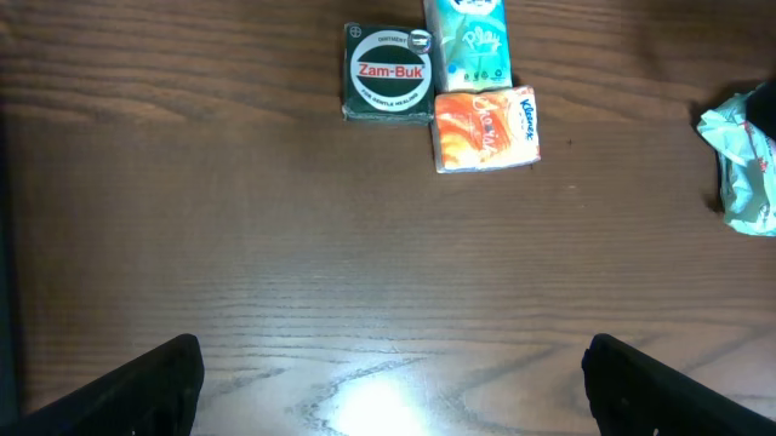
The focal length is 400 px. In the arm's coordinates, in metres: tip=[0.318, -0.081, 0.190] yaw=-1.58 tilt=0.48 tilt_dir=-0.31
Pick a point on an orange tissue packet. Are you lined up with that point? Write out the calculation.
Orange tissue packet: at (486, 126)
Where the gripper would land: (348, 263)
Gap right in the image ≈ 0.092 m
Gap up in the image ≈ 0.099 m
Image right, in the arm's axes = (cos(yaw), sin(yaw)) = (cos(-1.58), sin(-1.58)) = (-0.009, -1.000)
Image up, in the arm's axes = (-sin(yaw), cos(yaw)) = (1.000, -0.009)
Move = gap right · image right + gap up · image up = 0.092 · (-0.009, -1.000) + 0.099 · (1.000, -0.009) = (0.098, -0.093) m
Goal = tip + move = (0.318, -0.081) + (0.098, -0.093) = (0.416, -0.174) m
Distance to move = √(0.098² + (-0.093)²) = 0.135 m
Lined up (within 0.02 m)? 0.135 ≥ 0.02, so no
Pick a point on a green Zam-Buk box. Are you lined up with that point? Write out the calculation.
Green Zam-Buk box: at (389, 82)
Where the gripper would land: (348, 263)
Gap right in the image ≈ 0.025 m
Gap up in the image ≈ 0.127 m
Image right, in the arm's axes = (cos(yaw), sin(yaw)) = (cos(-1.58), sin(-1.58)) = (-0.009, -1.000)
Image up, in the arm's axes = (-sin(yaw), cos(yaw)) = (1.000, -0.009)
Move = gap right · image right + gap up · image up = 0.025 · (-0.009, -1.000) + 0.127 · (1.000, -0.009) = (0.127, -0.026) m
Goal = tip + move = (0.318, -0.081) + (0.127, -0.026) = (0.445, -0.107) m
Distance to move = √(0.127² + (-0.026)²) = 0.130 m
Lined up (within 0.02 m)? 0.130 ≥ 0.02, so no
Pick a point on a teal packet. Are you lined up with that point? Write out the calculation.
Teal packet: at (464, 22)
Where the gripper would land: (348, 263)
Gap right in the image ≈ 0.074 m
Gap up in the image ≈ 0.169 m
Image right, in the arm's axes = (cos(yaw), sin(yaw)) = (cos(-1.58), sin(-1.58)) = (-0.009, -1.000)
Image up, in the arm's axes = (-sin(yaw), cos(yaw)) = (1.000, -0.009)
Move = gap right · image right + gap up · image up = 0.074 · (-0.009, -1.000) + 0.169 · (1.000, -0.009) = (0.168, -0.076) m
Goal = tip + move = (0.318, -0.081) + (0.168, -0.076) = (0.486, -0.157) m
Distance to move = √(0.168² + (-0.076)²) = 0.184 m
Lined up (within 0.02 m)? 0.184 ≥ 0.02, so no
